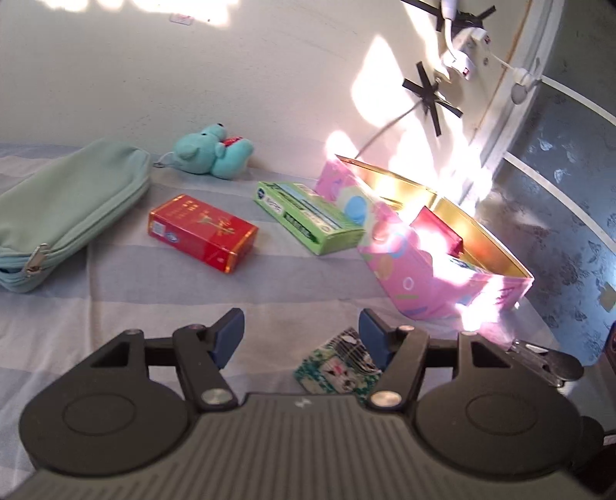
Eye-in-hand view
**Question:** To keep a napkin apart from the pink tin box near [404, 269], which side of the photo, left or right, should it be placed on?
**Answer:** left

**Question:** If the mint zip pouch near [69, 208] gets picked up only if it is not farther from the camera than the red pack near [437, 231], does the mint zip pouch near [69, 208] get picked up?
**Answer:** yes

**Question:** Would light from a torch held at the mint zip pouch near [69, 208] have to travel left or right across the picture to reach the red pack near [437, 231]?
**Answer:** right

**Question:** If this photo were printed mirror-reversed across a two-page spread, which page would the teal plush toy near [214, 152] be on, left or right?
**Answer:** right

